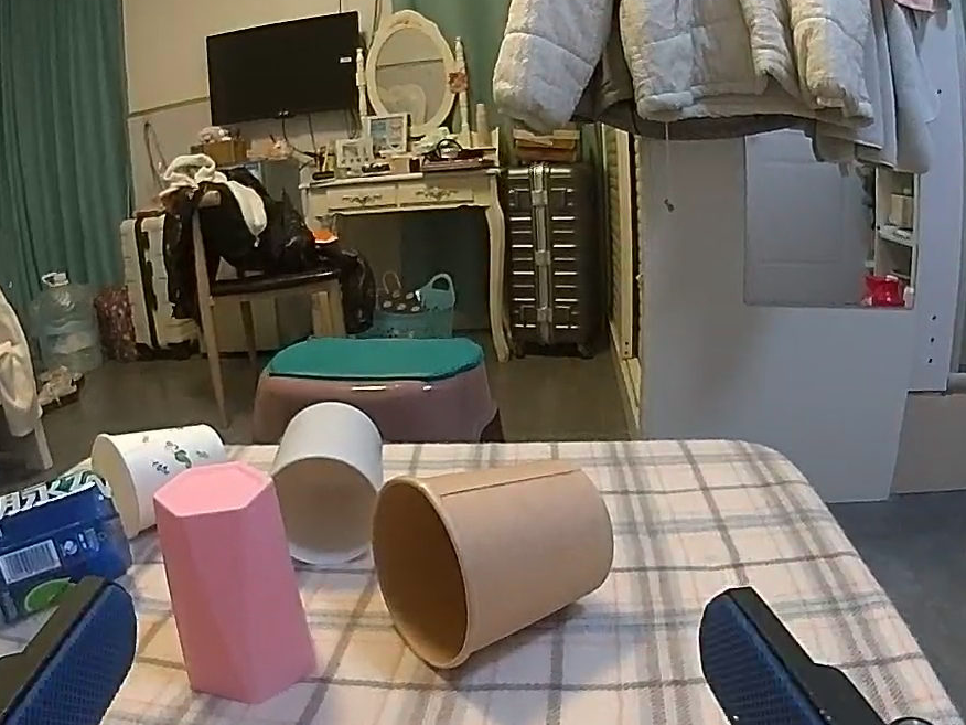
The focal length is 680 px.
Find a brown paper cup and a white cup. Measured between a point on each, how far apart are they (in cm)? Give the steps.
Brown paper cup: pixel (485, 552), depth ≈ 26.6 cm
White cup: pixel (130, 462), depth ≈ 40.1 cm
Gap in the image plane ≈ 21.0 cm
Depth gap = 40.1 − 26.6 = 13.5 cm
Straight-line distance = √(gap in the image plane² + depth gap²) = √(21.0² + 13.5²) = 25.0 cm
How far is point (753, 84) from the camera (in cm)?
92.6
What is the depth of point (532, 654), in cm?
29.6
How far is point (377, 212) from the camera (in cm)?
246.5
